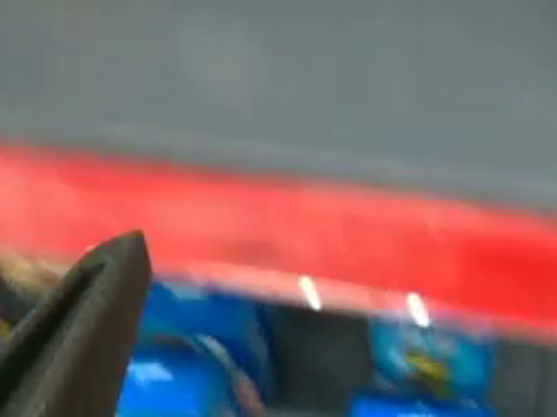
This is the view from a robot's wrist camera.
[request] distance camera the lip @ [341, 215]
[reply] It's about 9.7 in away.
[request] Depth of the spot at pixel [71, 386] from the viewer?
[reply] Depth: 3.7 in.
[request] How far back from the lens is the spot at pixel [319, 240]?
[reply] I'd estimate 10.1 in.
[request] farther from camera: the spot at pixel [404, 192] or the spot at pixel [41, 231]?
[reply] Looks like the spot at pixel [41, 231].
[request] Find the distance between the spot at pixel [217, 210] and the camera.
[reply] Its depth is about 10.4 in.
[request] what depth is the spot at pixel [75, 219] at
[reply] The depth is 11.2 in.
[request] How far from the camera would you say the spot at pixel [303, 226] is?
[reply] The spot at pixel [303, 226] sits about 10.1 in away.
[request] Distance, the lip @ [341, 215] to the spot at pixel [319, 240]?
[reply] Best guess: 0.5 in.
